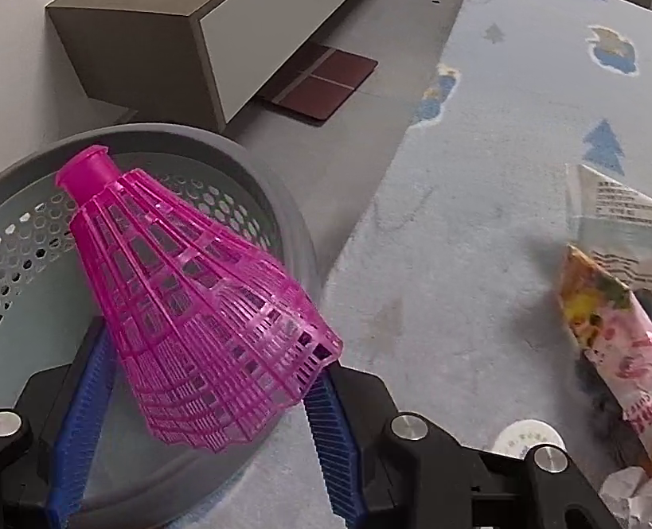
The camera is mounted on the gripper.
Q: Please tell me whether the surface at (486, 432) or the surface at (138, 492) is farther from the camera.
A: surface at (486, 432)
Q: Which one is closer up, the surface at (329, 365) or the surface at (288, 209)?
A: surface at (329, 365)
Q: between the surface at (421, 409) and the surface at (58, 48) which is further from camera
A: surface at (58, 48)
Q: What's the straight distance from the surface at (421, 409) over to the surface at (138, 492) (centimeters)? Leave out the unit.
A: 12.6
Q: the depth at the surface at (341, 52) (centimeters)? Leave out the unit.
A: 111.3
